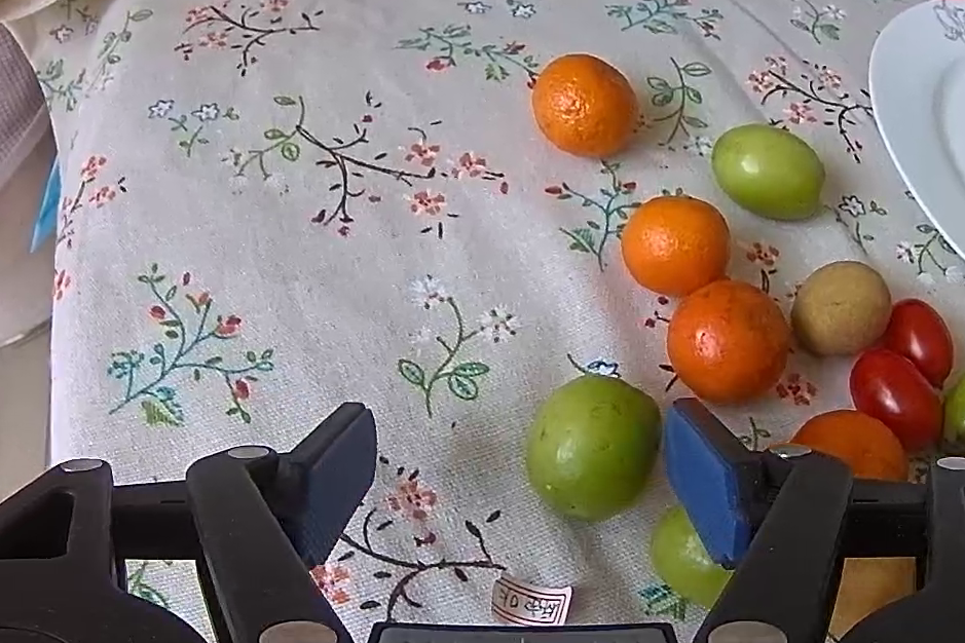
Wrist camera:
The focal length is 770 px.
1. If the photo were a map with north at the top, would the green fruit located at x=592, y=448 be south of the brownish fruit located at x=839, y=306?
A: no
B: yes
B
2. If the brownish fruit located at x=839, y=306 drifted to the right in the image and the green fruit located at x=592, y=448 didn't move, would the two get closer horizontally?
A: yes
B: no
B
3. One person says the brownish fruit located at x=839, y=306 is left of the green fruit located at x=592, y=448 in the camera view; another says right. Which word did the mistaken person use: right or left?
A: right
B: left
B
